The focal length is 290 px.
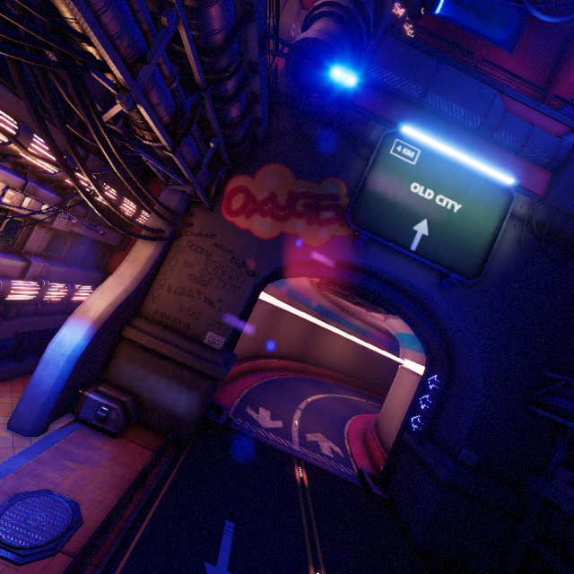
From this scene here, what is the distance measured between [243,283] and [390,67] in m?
15.6

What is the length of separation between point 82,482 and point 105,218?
8.51 m

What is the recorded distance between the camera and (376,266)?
15250 mm

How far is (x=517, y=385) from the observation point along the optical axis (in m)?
15.1

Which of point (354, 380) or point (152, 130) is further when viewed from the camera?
point (354, 380)

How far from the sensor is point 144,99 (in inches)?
262

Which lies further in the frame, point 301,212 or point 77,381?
point 301,212

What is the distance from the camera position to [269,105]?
14594 mm

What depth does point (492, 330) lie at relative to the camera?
15203mm

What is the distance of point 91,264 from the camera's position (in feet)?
50.1

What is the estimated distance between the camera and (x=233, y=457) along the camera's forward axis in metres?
14.8

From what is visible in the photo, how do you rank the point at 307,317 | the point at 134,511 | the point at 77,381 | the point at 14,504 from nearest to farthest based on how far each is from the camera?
the point at 14,504
the point at 134,511
the point at 77,381
the point at 307,317

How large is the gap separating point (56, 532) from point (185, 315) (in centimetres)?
854

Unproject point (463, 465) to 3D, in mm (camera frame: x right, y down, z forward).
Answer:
(9062, 9154, 14758)

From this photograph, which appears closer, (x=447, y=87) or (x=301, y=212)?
(x=301, y=212)

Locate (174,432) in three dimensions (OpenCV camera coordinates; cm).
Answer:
(-495, 641, 1262)

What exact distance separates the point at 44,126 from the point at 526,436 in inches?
886

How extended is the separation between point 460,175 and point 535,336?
9.48 m

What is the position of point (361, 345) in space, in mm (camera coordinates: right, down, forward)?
(13952, 10944, 53469)

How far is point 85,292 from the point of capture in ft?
45.6

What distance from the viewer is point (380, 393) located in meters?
56.0

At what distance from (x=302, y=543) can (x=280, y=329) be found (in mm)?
25513

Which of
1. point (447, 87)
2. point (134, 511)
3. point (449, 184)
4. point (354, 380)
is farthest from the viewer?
point (354, 380)
